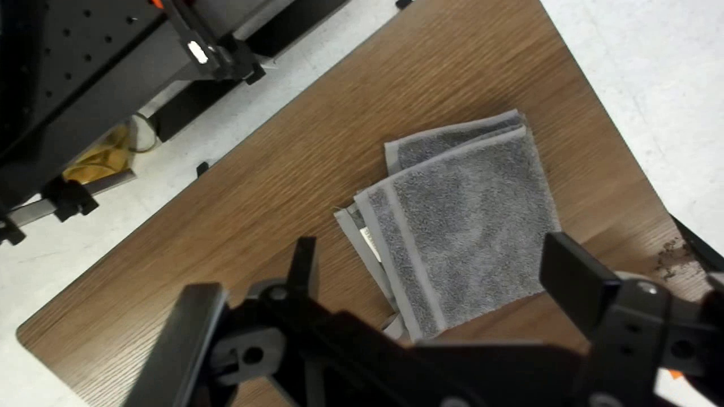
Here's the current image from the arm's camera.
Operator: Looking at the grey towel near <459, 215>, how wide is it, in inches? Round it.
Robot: 7
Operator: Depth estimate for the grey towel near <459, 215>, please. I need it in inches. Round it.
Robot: 16
